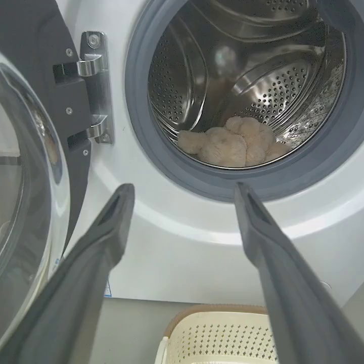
> I need to know: is point column 301, row 14 over 900 millimetres from the camera? Reply YES or NO.
NO
> how much behind point column 358, row 42 is point column 155, row 332
Tell me briefly.
The depth of point column 155, row 332 exceeds that of point column 358, row 42 by 252 millimetres.
> How much distance separates the camera from point column 211, row 281? Tell me briefly.
Point column 211, row 281 has a depth from the camera of 511 millimetres.
> What's the 3D distance point column 189, row 302 to point column 155, row 332? Tell me briefly.
Point column 189, row 302 and point column 155, row 332 sit about 94 millimetres from each other.
> Judging by depth only, is point column 189, row 302 nearer to the viewer than point column 45, row 64? Reply YES or NO.
NO
> How far does the camera sit from point column 148, row 131? Tell me briefly.
Point column 148, row 131 sits 351 millimetres from the camera.
